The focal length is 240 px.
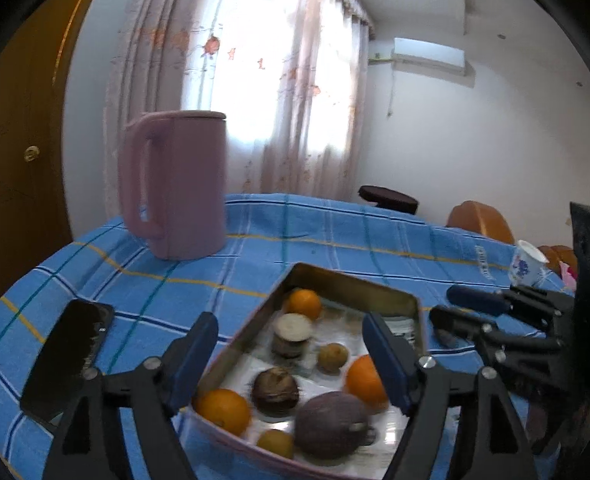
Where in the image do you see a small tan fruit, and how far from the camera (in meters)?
(332, 356), 0.179 meters

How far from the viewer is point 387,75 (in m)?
2.038

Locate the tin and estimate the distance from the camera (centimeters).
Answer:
[357, 287], 25.1 centimeters

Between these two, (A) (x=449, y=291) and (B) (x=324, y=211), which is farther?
(B) (x=324, y=211)

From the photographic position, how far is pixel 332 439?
0.306ft

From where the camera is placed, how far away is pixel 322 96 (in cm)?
161.9

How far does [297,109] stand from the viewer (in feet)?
4.529

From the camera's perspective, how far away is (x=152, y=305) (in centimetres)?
21.8

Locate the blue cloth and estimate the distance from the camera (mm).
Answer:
(334, 237), 426 mm

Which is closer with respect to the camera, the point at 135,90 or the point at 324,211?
the point at 324,211

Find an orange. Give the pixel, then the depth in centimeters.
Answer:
(223, 410), 11.0 centimeters

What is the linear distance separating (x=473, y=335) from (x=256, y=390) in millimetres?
153

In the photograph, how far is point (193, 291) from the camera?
254 mm

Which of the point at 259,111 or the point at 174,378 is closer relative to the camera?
the point at 174,378

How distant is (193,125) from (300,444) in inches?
13.43

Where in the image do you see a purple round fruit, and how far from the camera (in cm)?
(330, 424), 9.9 cm

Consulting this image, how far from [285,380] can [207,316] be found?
0.280ft

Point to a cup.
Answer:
(526, 266)

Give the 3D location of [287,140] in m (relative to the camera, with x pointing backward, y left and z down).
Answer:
(-1.347, 0.043, -0.611)

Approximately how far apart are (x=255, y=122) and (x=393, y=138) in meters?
1.782

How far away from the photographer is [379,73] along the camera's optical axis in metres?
2.069

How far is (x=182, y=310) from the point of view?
0.726ft

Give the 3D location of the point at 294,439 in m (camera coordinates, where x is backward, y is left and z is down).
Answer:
(-0.105, 0.000, 0.121)
